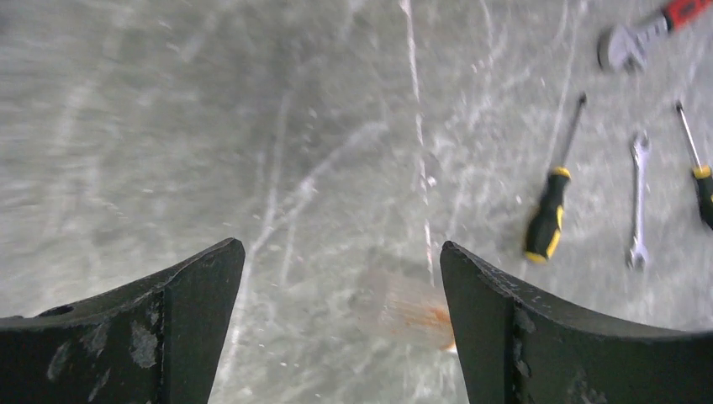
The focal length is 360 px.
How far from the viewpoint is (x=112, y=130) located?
0.248 m

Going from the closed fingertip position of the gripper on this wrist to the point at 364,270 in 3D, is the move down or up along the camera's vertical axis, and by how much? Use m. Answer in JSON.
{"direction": "down", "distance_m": 0.042}

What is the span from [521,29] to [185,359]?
1.383ft

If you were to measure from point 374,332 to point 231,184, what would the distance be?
7.15 inches

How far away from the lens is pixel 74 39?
237mm

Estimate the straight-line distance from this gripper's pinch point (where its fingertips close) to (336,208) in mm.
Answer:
163

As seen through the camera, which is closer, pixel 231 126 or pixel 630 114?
pixel 231 126

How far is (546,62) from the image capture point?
0.392 m

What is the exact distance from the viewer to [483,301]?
100 mm

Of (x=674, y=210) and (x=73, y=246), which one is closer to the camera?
(x=73, y=246)

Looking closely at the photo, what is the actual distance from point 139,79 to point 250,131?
82 mm

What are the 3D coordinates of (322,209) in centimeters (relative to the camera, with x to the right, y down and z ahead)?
(-2.8, 0.5, 30.7)

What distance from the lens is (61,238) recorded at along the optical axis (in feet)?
0.790

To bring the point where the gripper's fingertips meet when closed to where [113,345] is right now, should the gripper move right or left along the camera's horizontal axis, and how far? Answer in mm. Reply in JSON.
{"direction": "left", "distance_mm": 41}

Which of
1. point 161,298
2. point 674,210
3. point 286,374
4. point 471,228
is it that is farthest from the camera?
point 674,210

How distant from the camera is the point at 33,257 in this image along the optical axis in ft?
0.773

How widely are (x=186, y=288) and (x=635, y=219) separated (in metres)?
0.545

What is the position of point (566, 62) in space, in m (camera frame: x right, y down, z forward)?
(0.237, -0.159, 0.404)

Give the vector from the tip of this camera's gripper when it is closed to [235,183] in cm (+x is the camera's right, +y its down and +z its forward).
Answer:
(-8.7, -3.3, 13.1)

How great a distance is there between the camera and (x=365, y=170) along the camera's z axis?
1.049ft

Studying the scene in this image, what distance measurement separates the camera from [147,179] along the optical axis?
0.845 feet

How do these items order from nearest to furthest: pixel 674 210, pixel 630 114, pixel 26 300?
1. pixel 26 300
2. pixel 630 114
3. pixel 674 210

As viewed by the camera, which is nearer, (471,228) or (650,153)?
(471,228)

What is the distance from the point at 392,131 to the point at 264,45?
0.128 metres

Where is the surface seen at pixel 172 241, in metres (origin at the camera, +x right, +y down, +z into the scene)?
(-0.135, 0.028, 0.266)

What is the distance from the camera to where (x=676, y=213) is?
49.4 cm

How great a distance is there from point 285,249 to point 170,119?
0.425 feet
